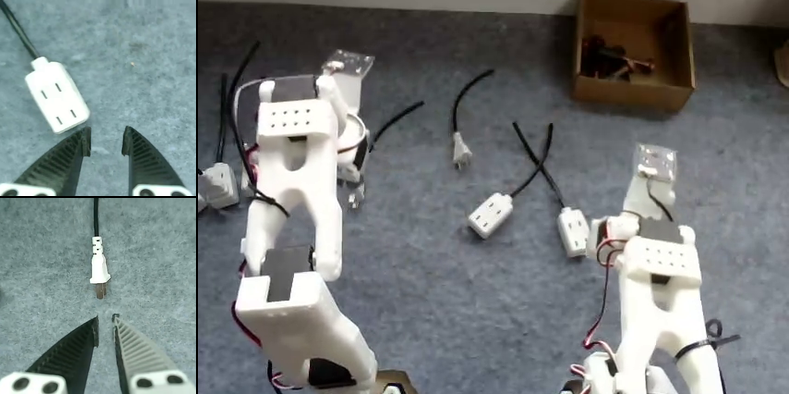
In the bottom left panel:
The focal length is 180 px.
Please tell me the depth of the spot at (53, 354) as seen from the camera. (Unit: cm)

Estimated at 9.4 cm.

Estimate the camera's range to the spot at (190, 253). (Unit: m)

The spot at (190, 253) sits about 0.158 m away.

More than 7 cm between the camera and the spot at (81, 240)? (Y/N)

Y

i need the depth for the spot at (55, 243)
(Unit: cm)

16.6 cm.

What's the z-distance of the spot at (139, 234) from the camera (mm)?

I'd say 157 mm.

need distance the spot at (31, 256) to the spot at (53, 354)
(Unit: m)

~0.110 m

